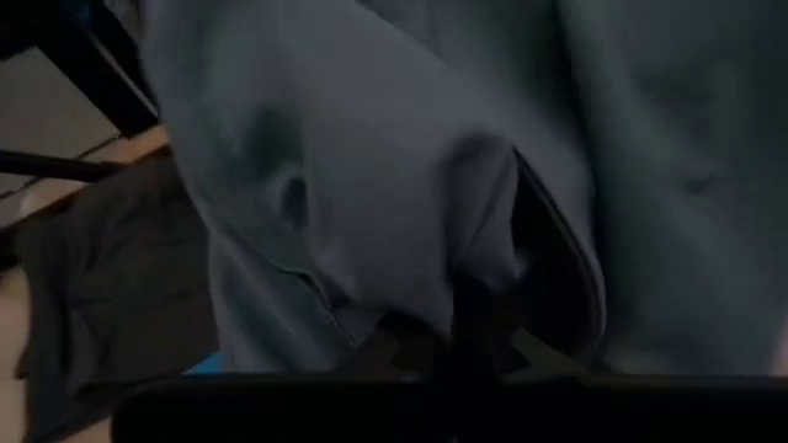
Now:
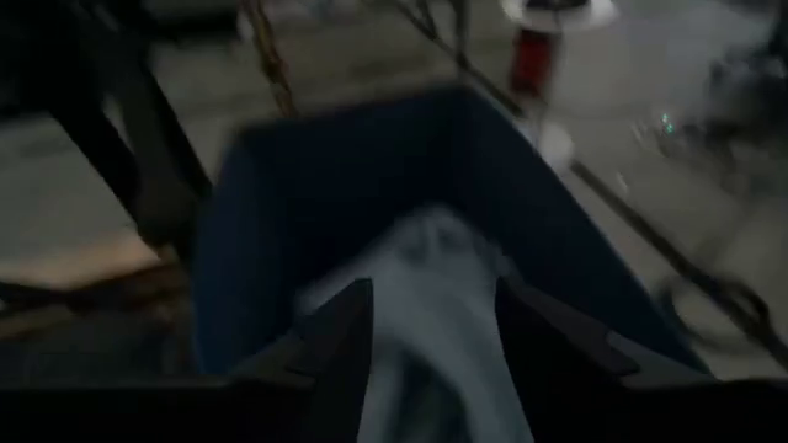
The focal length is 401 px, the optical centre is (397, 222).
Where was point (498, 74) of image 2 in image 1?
out of view
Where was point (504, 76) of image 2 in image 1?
out of view
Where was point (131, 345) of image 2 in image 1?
[160, 186]
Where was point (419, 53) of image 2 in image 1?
out of view
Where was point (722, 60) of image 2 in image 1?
out of view
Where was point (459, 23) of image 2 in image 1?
out of view
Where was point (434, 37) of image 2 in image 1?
out of view
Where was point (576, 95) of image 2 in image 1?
out of view
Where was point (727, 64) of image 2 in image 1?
out of view
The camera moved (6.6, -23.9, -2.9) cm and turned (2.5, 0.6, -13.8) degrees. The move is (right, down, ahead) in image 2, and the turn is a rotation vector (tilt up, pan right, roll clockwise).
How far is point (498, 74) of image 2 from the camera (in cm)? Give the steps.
Match in image 1: out of view, so can't triangulate
Depth by eye: about 209.7 cm
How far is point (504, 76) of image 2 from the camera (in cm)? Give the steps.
Match in image 1: out of view, so can't triangulate
Depth by eye: about 208.2 cm
